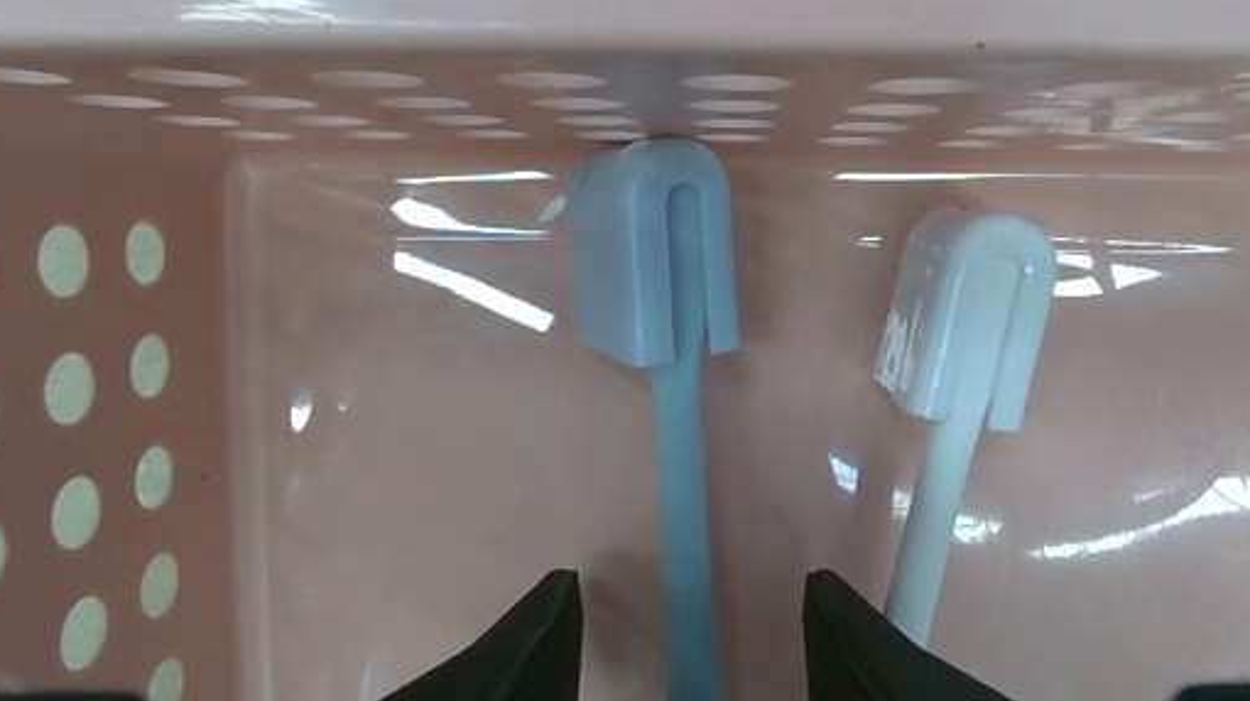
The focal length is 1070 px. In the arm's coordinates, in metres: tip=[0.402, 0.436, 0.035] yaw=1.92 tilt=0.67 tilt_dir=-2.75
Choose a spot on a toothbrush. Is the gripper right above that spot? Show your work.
Toothbrush: at (650, 216)
Going straight down, the gripper lands at: (693, 584)
Error right in the picture ≈ -0.005 m
Error up in the picture ≈ 0.050 m
Picture right, in the arm's axes = (cos(yaw), sin(yaw)) = (cos(1.92), sin(1.92)) = (-0.342, 0.940)
Picture up, in the arm's axes = (-sin(yaw), cos(yaw)) = (-0.940, -0.342)
Move = error right × picture right + error up × picture up = -0.005 × (-0.342, 0.940) + 0.050 × (-0.940, -0.342) = (-0.045, -0.022) m
Goal = tip + move = (0.402, 0.436) + (-0.045, -0.022) = (0.357, 0.414) m
Distance to move = √((-0.045)² + (-0.022)²) = 0.050 m
Lined up (within 0.02 m)? 0.050 ≥ 0.02, so no
